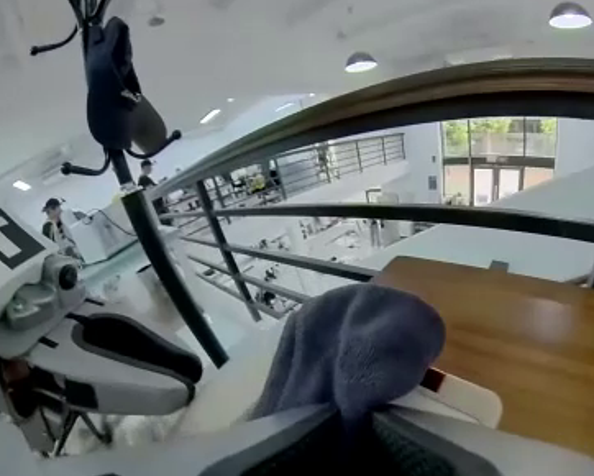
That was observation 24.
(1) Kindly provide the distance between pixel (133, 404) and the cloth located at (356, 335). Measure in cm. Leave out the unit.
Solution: 13.7
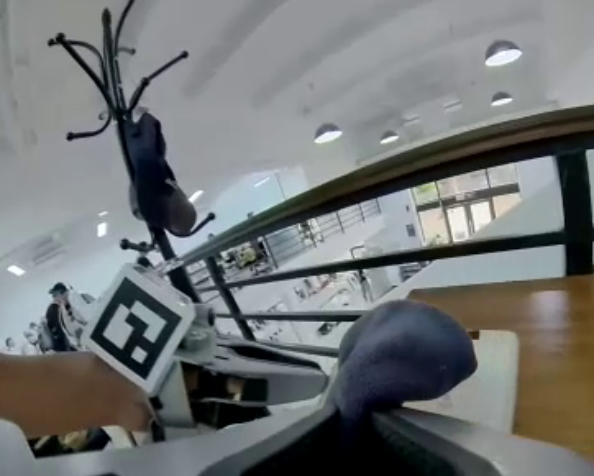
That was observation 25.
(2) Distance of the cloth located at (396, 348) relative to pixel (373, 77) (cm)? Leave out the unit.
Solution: 621.4
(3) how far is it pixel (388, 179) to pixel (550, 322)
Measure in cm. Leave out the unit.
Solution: 39.0
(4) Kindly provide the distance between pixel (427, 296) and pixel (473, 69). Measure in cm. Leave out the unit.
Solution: 692.3
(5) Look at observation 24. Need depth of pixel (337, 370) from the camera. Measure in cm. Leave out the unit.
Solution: 10.1
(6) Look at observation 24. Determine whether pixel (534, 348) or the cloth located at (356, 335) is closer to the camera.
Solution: cloth located at (356, 335)
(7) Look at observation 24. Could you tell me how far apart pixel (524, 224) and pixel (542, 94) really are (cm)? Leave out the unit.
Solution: 19.1
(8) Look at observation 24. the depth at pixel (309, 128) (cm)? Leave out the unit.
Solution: 50.4
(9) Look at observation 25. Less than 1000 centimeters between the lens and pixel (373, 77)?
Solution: yes
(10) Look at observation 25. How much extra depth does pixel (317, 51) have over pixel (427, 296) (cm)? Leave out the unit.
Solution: 364.1
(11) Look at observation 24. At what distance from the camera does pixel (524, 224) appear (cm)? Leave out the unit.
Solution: 28.5
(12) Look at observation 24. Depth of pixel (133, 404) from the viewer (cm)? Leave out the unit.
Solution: 11.8
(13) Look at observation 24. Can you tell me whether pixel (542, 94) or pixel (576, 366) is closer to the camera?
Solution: pixel (576, 366)
